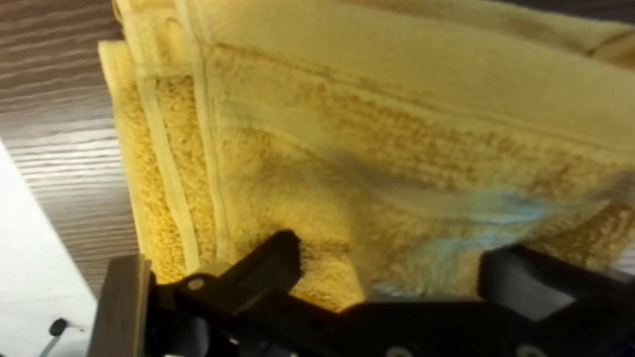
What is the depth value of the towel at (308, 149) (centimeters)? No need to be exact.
12 cm

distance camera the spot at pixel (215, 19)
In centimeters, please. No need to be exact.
11 cm

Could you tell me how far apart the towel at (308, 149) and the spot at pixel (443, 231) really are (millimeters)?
53 mm

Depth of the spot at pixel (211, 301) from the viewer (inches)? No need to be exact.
4 in

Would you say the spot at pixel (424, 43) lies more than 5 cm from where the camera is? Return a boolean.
true

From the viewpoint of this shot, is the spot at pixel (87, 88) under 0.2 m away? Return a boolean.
true

